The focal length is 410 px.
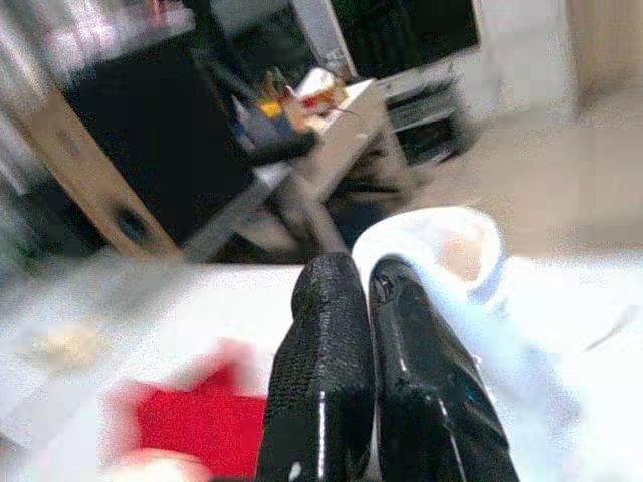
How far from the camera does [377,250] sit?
93mm

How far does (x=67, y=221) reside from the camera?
0.87m

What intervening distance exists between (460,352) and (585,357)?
0.915 ft

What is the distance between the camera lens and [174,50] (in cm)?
79.0

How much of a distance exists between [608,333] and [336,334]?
0.31 meters

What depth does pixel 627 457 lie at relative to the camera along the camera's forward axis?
21.8 centimetres

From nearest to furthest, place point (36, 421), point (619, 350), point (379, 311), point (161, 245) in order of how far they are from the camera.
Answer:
point (379, 311) → point (619, 350) → point (36, 421) → point (161, 245)

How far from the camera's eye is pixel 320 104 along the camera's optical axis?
114.6 cm

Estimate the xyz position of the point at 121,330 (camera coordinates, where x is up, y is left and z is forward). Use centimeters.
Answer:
(-13.7, 31.2, 62.0)

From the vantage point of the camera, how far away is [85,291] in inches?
31.89

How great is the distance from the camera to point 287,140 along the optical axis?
92.3cm

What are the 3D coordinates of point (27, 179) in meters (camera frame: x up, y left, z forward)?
(0.140, 0.673, 0.917)

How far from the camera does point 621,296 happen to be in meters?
0.32

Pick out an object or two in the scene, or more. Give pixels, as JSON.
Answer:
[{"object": "white cloth", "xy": [451, 250]}]

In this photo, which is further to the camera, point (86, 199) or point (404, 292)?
point (86, 199)

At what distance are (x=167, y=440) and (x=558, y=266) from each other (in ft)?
1.21

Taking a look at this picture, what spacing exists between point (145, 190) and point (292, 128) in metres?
0.46

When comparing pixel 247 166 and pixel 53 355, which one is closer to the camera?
pixel 53 355
